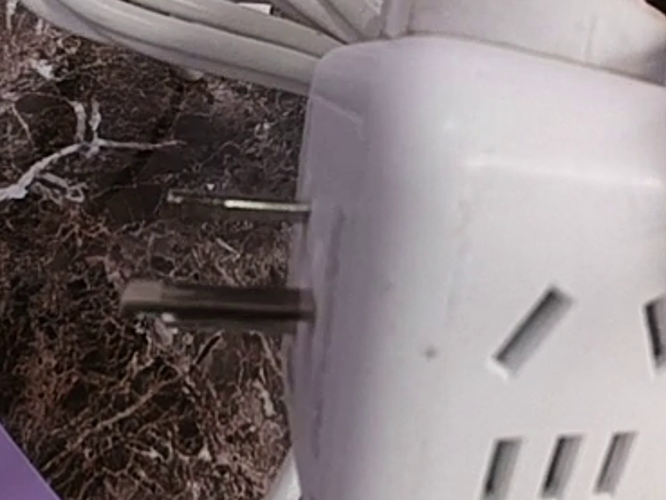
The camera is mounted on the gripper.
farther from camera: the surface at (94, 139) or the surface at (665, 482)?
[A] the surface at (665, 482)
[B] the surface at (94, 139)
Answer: B
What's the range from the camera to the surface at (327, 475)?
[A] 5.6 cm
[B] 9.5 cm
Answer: A
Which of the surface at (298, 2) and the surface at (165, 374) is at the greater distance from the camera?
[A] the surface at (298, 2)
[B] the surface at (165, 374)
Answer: B
